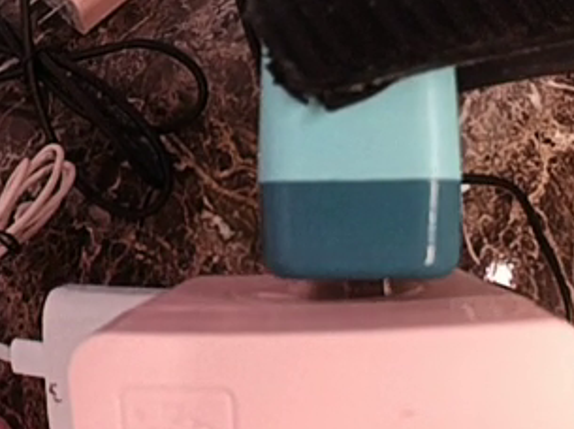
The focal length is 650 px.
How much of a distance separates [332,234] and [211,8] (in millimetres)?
247

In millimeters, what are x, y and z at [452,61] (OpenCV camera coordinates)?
(20, -18, 73)

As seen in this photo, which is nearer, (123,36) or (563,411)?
(563,411)

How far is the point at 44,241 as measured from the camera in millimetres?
256

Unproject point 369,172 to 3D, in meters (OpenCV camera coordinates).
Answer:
(0.010, -0.005, 0.080)

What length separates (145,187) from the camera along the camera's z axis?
0.882 ft

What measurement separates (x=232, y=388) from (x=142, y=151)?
21.6 cm

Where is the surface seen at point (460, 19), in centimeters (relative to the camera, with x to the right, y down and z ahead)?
(2.0, -2.2, 7.0)

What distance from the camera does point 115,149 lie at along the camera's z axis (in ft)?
0.89

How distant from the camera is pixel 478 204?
0.28 metres

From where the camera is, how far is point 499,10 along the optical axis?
2.67 inches

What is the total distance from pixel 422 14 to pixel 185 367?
0.05 meters

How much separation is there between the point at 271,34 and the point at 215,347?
0.04 meters

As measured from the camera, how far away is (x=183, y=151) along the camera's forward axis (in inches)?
10.86

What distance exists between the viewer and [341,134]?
0.08 meters

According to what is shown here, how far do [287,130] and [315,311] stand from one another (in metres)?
0.02

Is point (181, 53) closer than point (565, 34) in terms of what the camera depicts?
No

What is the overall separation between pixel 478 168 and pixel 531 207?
1.21 inches

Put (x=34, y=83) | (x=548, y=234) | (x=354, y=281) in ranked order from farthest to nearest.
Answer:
(x=548, y=234), (x=34, y=83), (x=354, y=281)

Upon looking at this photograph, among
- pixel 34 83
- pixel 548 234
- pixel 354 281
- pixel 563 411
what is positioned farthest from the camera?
pixel 548 234

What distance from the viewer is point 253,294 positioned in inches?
3.74

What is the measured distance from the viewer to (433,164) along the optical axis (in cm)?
7.9

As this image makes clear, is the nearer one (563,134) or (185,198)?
(185,198)
